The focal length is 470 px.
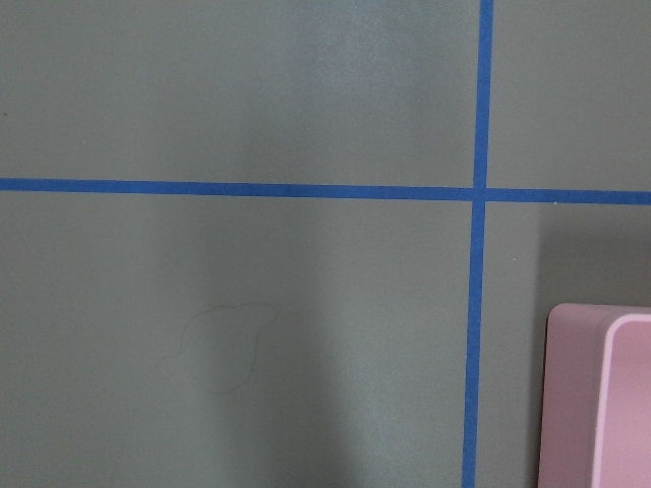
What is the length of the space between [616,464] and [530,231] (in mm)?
188

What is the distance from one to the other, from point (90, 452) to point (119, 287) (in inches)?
5.46

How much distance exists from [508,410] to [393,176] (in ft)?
0.657

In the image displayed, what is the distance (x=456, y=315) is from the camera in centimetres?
36.2

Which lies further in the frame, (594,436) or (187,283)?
(187,283)

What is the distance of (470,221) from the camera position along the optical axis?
0.360 meters

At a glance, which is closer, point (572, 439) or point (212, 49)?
point (572, 439)

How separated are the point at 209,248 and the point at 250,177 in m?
0.065

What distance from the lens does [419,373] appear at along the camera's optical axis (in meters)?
0.365

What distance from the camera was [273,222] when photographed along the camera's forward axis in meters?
0.369

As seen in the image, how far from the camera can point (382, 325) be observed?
366mm

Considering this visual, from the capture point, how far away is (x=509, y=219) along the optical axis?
0.358 meters

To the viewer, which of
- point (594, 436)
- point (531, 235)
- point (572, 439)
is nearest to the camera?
point (594, 436)

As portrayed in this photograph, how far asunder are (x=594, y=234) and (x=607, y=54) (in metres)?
0.135

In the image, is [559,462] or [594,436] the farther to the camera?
[559,462]

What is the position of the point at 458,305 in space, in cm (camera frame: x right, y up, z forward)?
(10.1, -4.8, 36.2)

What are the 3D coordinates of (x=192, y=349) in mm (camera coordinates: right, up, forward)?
(-107, -85, 376)

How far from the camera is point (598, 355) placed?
0.869 ft

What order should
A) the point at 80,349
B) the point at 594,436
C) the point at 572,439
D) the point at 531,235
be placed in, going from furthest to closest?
1. the point at 80,349
2. the point at 531,235
3. the point at 572,439
4. the point at 594,436

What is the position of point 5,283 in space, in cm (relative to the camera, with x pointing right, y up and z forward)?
(-26.3, -3.3, 38.3)

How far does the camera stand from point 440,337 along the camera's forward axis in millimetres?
363

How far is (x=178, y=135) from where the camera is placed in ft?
1.221

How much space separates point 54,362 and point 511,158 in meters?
0.397
